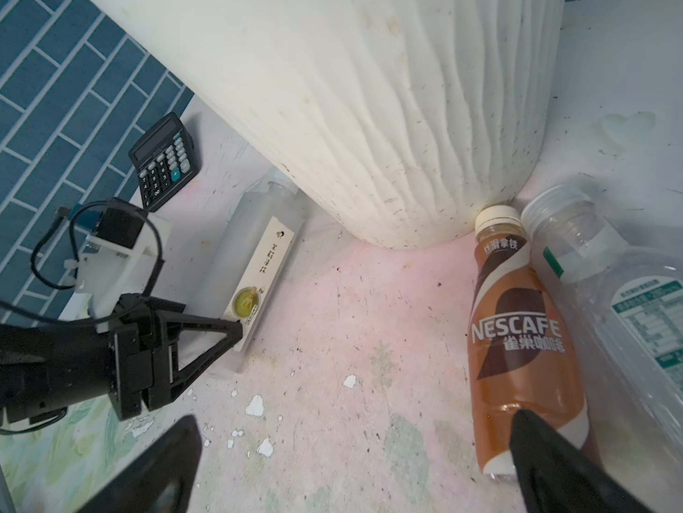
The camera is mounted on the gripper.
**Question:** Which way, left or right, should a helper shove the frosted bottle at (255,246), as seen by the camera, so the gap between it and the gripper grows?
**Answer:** Left

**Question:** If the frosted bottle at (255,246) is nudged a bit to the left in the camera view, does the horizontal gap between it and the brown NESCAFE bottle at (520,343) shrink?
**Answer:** No

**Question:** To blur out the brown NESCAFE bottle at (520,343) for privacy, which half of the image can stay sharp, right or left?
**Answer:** Left

